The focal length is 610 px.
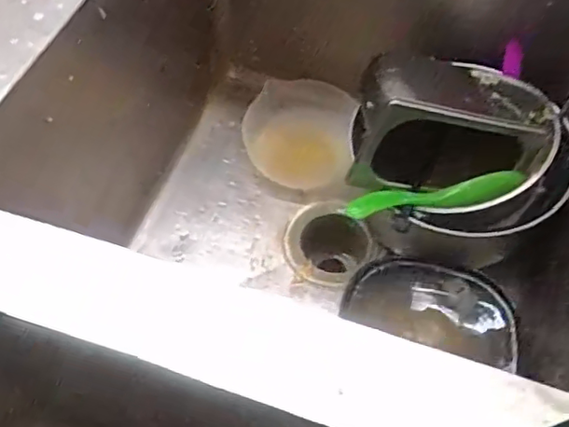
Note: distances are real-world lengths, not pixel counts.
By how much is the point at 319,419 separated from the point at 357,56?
26.52 inches

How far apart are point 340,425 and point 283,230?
445 mm

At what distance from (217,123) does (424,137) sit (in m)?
0.331

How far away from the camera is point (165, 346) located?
0.338 metres

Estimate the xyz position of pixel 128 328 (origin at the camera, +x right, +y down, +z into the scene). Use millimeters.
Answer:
(-88, 65, 345)

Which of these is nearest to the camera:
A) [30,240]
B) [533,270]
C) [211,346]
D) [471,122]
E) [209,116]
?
[211,346]

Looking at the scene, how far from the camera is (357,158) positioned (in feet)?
1.944

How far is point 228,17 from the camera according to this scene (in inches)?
33.79

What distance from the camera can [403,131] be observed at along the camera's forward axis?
568 millimetres

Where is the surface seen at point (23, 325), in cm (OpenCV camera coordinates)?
(-15.1, 6.5, 35.3)

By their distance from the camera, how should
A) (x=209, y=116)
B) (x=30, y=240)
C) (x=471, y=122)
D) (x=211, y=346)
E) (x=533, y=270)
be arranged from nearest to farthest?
(x=211, y=346) < (x=30, y=240) < (x=471, y=122) < (x=533, y=270) < (x=209, y=116)

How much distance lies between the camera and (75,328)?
346mm

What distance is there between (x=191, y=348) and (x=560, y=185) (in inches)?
17.59

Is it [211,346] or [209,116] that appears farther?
[209,116]

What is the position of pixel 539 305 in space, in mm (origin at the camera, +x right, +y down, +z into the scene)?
(272, 98, 649)

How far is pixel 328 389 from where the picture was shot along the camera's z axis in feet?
1.056

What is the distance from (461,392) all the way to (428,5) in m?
0.582

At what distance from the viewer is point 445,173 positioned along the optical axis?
60.4 centimetres

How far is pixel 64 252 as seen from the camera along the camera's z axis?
371mm

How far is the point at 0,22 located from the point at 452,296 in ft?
1.605

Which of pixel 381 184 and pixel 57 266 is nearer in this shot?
pixel 57 266

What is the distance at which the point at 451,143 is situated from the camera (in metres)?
0.579

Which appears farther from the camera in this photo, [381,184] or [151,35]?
[151,35]
